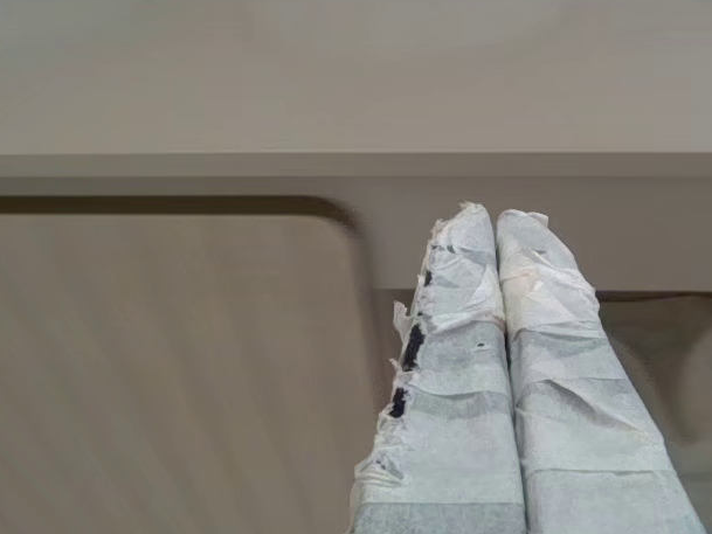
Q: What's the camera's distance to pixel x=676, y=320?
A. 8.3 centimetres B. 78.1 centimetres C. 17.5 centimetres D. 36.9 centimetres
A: B
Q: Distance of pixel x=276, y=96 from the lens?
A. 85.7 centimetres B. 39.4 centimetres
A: B
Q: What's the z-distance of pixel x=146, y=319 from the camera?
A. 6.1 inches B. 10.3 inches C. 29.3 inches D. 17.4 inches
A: D
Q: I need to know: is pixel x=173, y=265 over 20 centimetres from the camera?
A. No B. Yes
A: B
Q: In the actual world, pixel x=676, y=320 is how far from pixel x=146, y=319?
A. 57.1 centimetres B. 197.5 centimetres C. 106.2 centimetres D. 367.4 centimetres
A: A
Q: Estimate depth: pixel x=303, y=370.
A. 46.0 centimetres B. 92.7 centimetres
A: A
